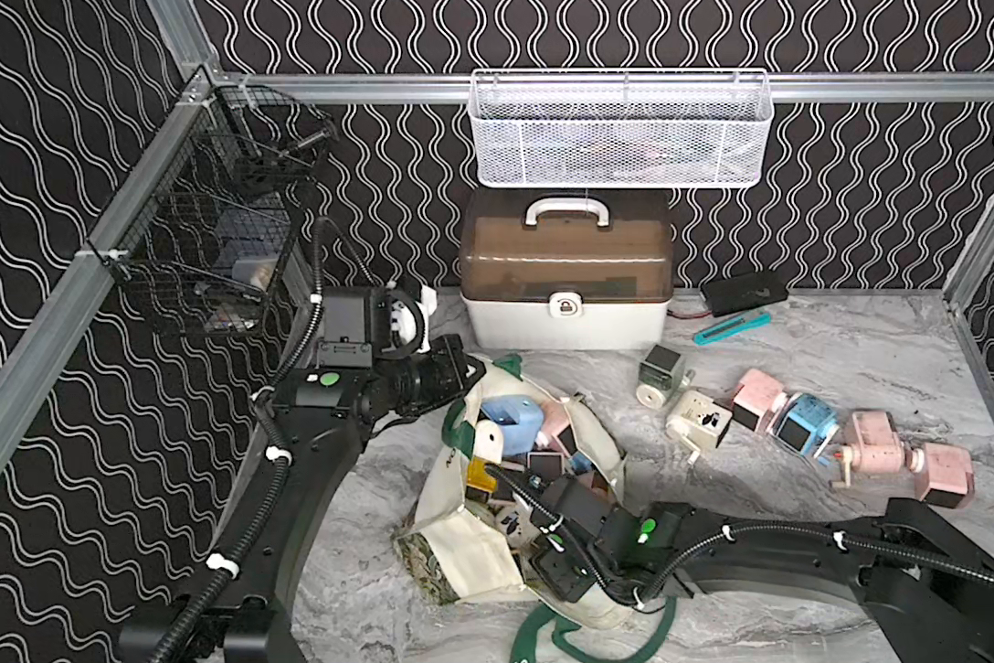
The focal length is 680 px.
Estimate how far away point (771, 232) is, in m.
1.178
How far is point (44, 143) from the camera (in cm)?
67.3
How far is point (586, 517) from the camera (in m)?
0.654
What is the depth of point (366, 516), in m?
0.961
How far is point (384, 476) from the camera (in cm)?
99.8
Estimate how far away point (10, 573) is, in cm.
63.7
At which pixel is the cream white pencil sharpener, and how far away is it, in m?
(695, 421), 1.003 m
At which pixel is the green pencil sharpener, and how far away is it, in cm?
(660, 370), 101.5 cm
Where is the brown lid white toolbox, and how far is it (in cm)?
(560, 269), 109.2 cm
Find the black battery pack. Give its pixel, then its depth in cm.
(734, 294), 120.1 cm
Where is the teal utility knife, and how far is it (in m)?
(724, 328), 1.166 m
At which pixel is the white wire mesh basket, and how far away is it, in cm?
(706, 123), 61.1 cm
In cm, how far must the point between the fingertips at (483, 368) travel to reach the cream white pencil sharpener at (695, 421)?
34.2
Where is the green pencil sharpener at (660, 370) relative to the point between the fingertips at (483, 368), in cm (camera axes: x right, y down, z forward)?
23.3, 0.4, 18.8
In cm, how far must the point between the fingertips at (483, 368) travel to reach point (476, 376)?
2.8
